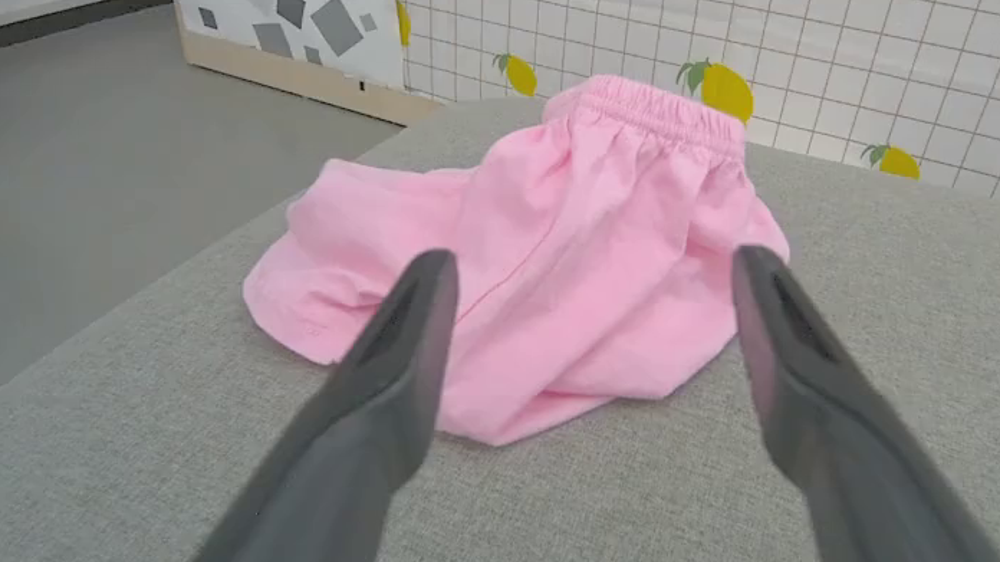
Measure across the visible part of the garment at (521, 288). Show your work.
Real span ≈ 10.8 cm
Endpoints: (481, 162), (564, 423)
Span in the image = √((564 − 481)² + (423 − 162)²) = 274 px
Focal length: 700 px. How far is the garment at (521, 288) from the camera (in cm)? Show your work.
Depth = focal length × real span ÷ span in the image = 700 × 10.8 ÷ 274 = 27.6 cm
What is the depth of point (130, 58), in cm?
154.2
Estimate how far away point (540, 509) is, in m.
0.24
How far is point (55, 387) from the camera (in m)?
0.30
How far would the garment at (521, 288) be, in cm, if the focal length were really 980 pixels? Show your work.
Depth = focal length × real span ÷ span in the image = 980 × 10.8 ÷ 274 = 38.6 cm
